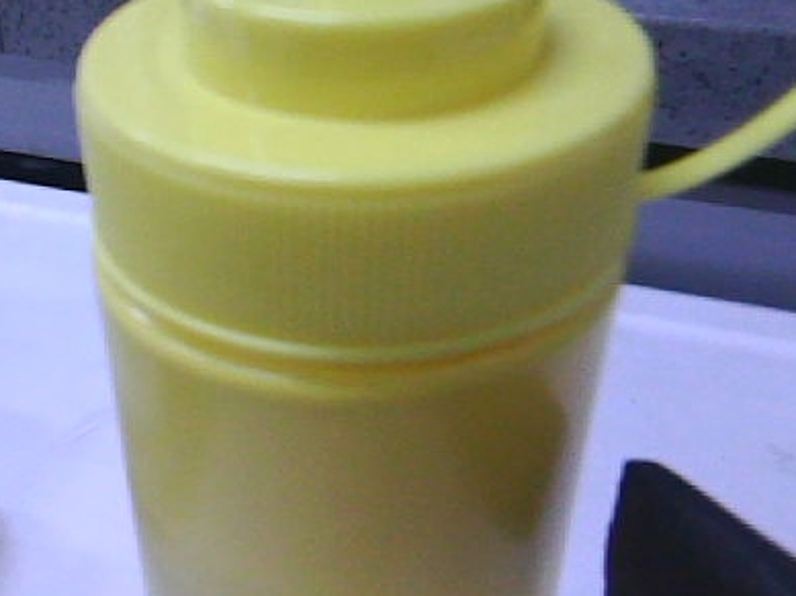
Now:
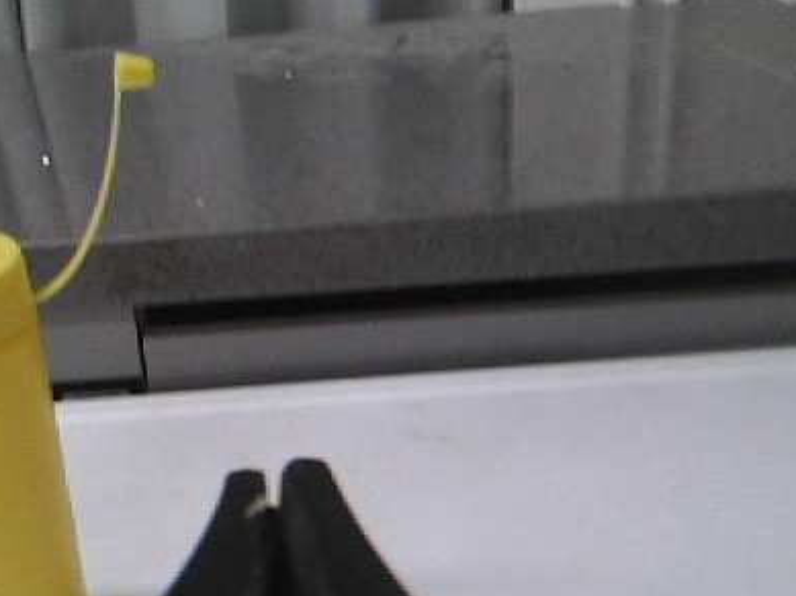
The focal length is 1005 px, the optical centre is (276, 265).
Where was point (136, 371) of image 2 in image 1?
hidden
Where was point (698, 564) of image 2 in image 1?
out of view
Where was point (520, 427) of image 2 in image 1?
out of view
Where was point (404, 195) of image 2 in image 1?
out of view
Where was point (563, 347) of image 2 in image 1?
out of view
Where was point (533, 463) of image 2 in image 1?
out of view
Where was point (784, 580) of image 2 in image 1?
out of view
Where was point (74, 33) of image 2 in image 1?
out of view
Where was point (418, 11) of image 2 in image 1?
out of view
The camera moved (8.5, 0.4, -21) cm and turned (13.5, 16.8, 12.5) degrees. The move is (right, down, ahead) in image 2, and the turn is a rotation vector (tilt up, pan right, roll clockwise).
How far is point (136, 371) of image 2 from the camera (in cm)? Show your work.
In image 1: hidden, so can't triangulate
Depth ≈ 57.7 cm
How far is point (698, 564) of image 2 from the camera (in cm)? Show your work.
In image 1: out of view, so can't triangulate
Depth ≈ 40.6 cm
